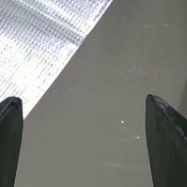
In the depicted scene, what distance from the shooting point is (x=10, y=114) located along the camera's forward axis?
124 mm

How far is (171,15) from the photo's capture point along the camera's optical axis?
0.925ft

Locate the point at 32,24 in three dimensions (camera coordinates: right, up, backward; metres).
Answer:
(-0.045, 0.050, -0.265)

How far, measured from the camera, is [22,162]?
313mm

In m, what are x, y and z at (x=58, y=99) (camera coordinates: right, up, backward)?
(-0.028, -0.004, -0.295)

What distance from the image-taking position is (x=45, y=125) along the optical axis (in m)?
0.302

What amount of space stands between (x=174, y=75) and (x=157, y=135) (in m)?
0.185

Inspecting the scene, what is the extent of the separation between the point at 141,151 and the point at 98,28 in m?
0.118

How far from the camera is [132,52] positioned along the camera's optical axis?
289mm

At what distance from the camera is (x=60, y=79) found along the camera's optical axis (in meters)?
0.288

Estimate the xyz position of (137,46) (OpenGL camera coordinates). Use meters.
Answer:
(0.035, 0.037, -0.288)

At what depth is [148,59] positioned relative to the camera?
294 millimetres

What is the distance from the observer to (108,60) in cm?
28.8

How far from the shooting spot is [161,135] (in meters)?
0.120
